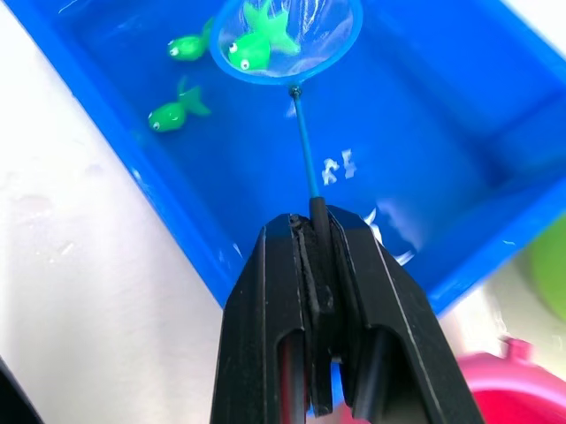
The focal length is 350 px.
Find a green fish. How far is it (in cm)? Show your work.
Pixel: (250, 50)
Edges: (233, 43), (286, 25)
Span in pixels = √((286 - 233)² + (43 - 25)²) = 56 px
Actual span ≈ 2.8 cm
Distance = focal length × actual span / span in pixels = 350 × 2.8 / 56 = 17.5 cm
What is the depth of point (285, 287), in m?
0.06
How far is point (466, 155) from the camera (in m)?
0.21
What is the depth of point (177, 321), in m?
0.20
